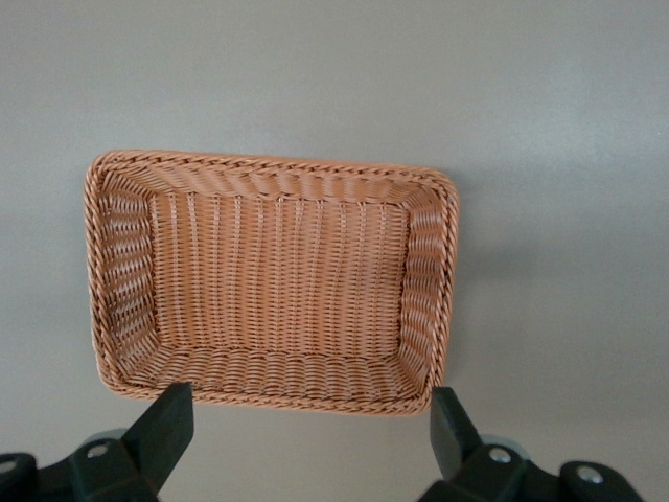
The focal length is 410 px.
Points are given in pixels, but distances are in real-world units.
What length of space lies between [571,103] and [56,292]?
58.6cm

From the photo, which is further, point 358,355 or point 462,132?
point 358,355

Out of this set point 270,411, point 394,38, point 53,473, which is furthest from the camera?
point 270,411

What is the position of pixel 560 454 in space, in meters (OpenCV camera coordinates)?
(0.266, 0.237, 0.478)

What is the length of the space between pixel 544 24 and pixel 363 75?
18.5cm

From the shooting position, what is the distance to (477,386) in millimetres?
463

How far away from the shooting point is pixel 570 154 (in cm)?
41.8

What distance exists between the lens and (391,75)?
0.41 metres

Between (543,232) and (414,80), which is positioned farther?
(543,232)

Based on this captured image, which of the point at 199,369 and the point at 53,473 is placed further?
the point at 199,369

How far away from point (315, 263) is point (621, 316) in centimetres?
34.7

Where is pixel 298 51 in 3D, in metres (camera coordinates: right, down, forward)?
(-0.039, -0.203, 0.402)

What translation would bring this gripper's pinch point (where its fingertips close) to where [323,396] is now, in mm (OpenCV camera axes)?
(-4, 81, 246)

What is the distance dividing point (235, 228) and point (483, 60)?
0.999 feet

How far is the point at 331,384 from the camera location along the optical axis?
1.390ft

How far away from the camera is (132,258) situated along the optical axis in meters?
0.41

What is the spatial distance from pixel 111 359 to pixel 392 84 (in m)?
0.39

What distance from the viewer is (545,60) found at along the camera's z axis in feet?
1.32

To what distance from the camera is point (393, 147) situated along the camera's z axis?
0.42 metres

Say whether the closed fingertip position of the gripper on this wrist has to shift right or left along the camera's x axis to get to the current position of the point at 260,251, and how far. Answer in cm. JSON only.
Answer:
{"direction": "left", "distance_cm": 7.2}

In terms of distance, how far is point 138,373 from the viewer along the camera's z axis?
0.42m

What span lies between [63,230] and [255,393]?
27.3 cm

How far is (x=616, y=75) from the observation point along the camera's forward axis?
15.92 inches

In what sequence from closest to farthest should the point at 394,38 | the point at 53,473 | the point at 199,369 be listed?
the point at 53,473, the point at 394,38, the point at 199,369

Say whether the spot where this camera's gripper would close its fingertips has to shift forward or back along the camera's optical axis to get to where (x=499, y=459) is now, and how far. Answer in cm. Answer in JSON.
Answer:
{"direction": "back", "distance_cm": 6.2}

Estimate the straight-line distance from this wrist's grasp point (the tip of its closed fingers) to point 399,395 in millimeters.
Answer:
273

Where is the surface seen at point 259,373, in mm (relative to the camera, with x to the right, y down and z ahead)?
(-83, 126, 430)
